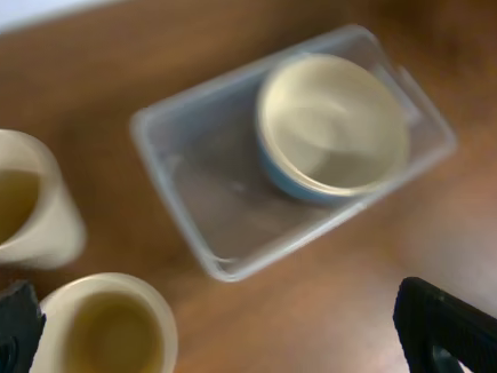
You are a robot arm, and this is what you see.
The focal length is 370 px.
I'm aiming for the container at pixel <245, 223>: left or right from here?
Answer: right
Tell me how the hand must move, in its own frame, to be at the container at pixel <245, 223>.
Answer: Right by 2.8 cm, then down by 18.5 cm, then forward by 30.2 cm.
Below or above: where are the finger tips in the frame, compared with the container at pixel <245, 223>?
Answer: Below.
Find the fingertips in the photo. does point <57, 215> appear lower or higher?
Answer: Higher.
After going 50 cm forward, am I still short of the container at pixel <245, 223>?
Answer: No.
